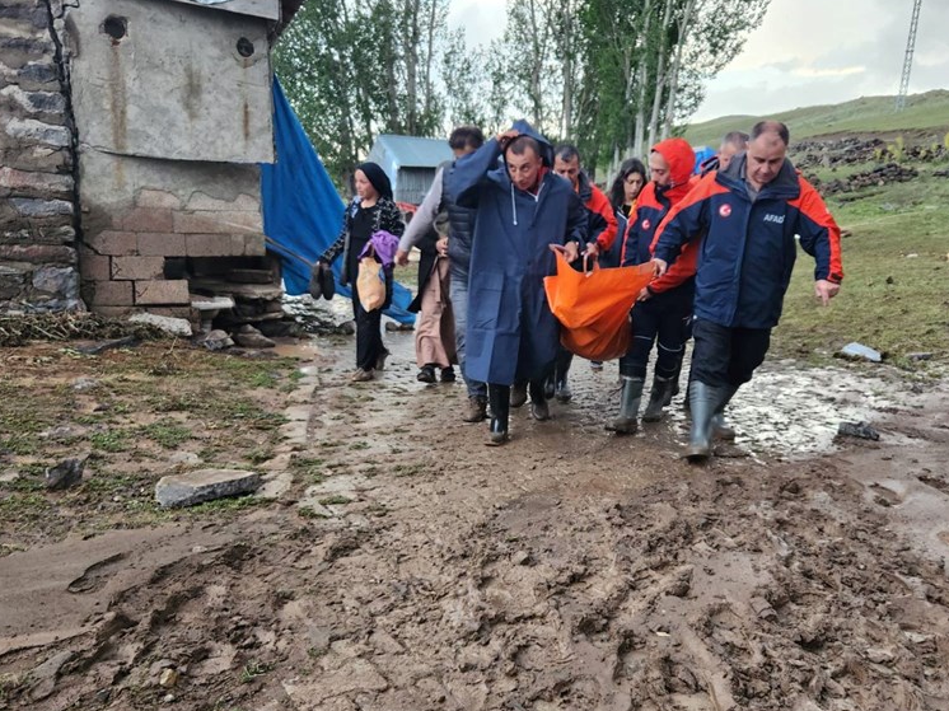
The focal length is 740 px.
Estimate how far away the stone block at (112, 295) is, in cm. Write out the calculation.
Opposite edges: (91, 295), (134, 295)
True size ≈ 37.2 cm
Size in pixels = 134 - 91 = 43 px
Distance from the camera = focal length * true size / size in pixels = 740 * 37.2 / 43 = 640.2 cm
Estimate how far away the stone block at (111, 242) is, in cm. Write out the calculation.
Opposite edges: (90, 244), (137, 244)
True size ≈ 39.7 cm
Size in pixels = 137 - 90 = 47 px
Distance from the camera = focal length * true size / size in pixels = 740 * 39.7 / 47 = 625.1 cm
